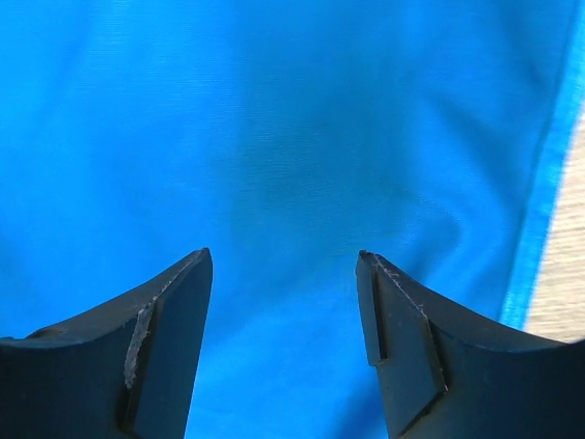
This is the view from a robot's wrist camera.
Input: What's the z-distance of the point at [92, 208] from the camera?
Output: Roughly 19.5 cm
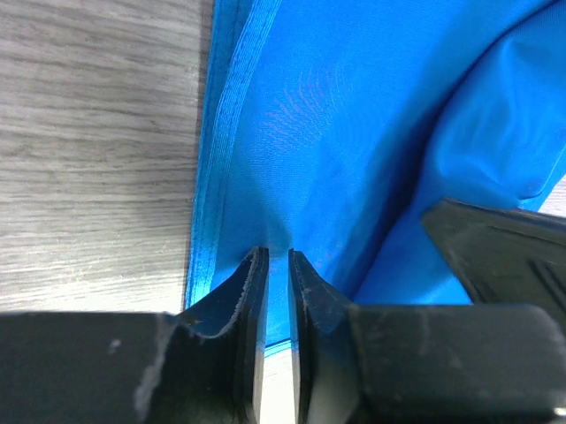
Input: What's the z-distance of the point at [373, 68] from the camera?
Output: Roughly 12.6 cm
